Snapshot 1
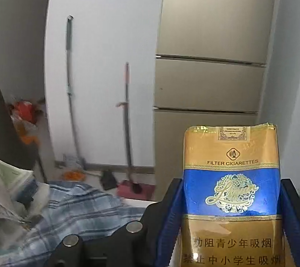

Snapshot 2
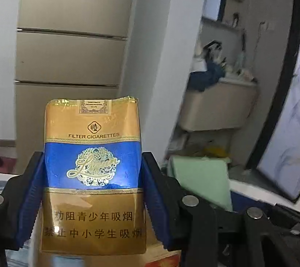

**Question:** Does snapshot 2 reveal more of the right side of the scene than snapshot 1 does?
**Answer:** Yes.

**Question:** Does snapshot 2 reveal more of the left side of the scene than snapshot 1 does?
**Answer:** No.

